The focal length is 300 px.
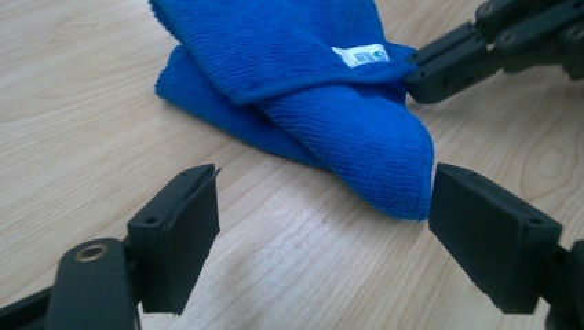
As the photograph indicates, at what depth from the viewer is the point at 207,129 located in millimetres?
166

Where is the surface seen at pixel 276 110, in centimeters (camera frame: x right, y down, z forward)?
(-0.7, -2.4, 13.6)

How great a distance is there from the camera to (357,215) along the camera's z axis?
141 mm

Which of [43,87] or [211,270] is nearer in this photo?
[211,270]

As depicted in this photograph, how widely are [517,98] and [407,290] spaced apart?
147 millimetres

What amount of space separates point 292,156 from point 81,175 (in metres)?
0.106

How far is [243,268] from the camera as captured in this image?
0.126 meters

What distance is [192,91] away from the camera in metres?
0.158

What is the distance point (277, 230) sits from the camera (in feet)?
0.446

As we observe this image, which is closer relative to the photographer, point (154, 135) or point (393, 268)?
point (393, 268)

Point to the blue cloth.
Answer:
[303, 88]

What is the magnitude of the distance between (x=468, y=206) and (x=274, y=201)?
86mm

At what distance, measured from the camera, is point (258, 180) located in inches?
5.89

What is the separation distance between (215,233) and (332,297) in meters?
0.058

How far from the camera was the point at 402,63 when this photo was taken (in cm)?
15.7

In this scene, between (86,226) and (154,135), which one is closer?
(86,226)

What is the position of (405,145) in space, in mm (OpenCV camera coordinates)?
(46, -8, 120)

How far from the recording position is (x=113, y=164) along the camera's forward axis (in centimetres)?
15.2
